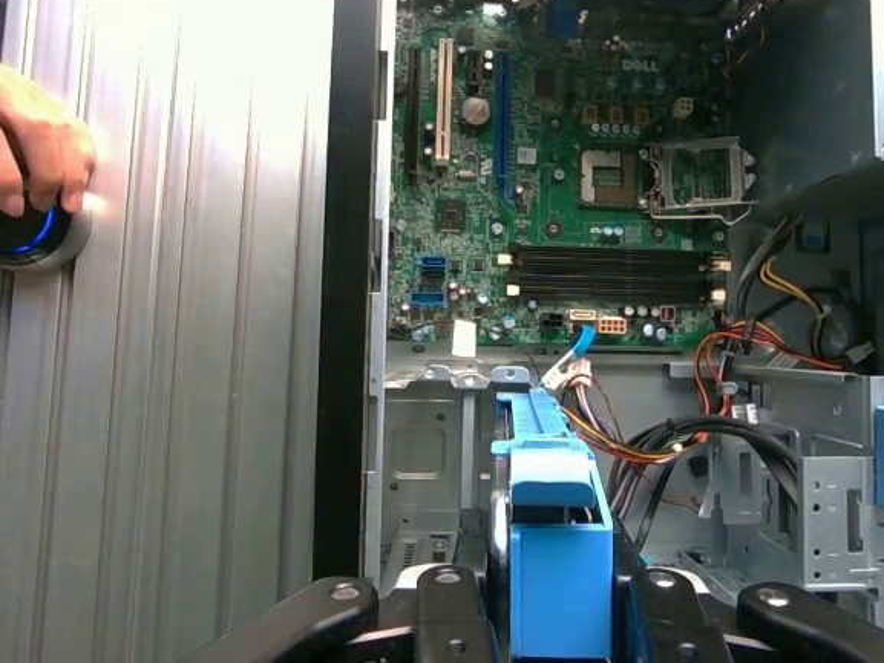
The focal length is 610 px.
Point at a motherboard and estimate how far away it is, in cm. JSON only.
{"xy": [570, 166], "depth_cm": 42.6}
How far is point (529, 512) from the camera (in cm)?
12.5
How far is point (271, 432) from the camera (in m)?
0.42
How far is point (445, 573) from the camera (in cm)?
11.5
